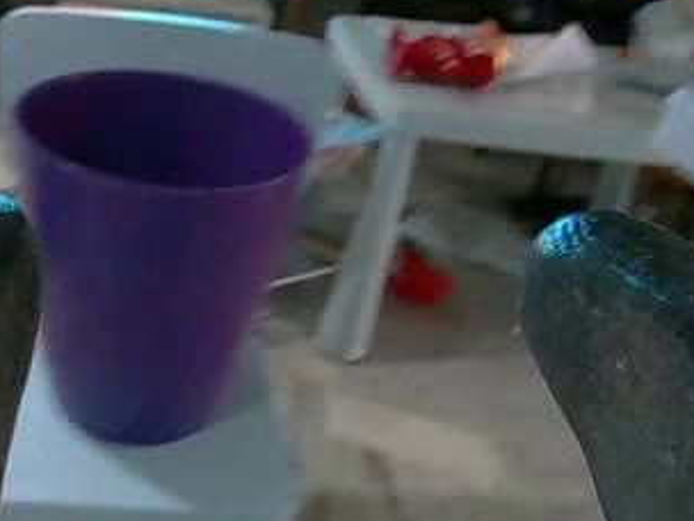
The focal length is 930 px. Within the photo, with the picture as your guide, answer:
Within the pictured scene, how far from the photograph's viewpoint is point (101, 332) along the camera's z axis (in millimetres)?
827

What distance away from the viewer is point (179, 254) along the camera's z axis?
0.804 metres

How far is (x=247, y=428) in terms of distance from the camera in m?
0.957

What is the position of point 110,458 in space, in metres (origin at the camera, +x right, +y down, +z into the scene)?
(-0.228, 0.188, 0.885)

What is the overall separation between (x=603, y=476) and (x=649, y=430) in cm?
1.1

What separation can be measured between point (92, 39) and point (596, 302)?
0.912 metres

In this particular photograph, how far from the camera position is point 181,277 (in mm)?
812

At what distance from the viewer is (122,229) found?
791mm

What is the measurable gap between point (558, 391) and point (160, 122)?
2.887ft

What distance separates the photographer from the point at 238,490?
89.2 centimetres

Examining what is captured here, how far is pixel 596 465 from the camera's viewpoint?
0.093 metres

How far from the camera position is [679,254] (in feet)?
0.289

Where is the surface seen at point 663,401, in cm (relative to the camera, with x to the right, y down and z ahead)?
(2.5, 1.1, 8.1)

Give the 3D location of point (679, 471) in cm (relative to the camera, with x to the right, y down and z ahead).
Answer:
(2.5, 1.6, 7.8)

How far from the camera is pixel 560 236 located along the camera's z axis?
0.104 meters

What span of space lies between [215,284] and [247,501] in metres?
0.213

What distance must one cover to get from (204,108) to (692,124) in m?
0.485

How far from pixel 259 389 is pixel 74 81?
37.9 centimetres
